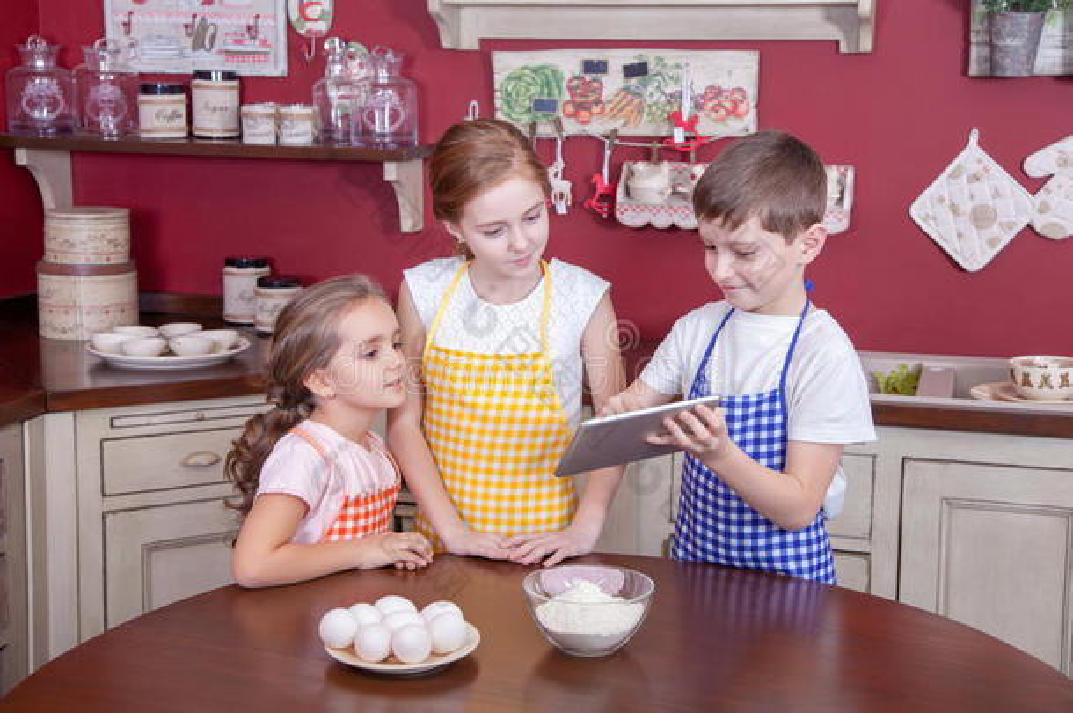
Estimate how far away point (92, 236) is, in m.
2.852
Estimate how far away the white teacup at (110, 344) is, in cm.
262.5
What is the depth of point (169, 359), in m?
2.580
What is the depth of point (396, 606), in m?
1.365
